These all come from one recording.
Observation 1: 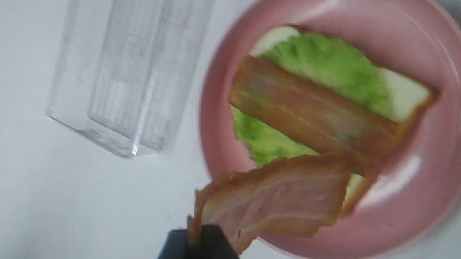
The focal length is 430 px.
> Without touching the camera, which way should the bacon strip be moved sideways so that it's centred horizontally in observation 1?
Left
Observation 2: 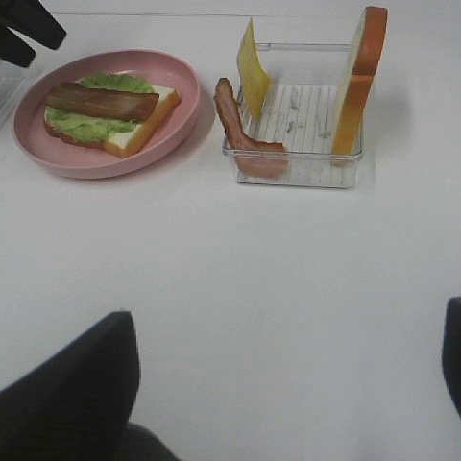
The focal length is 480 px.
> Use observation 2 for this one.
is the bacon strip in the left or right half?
Left
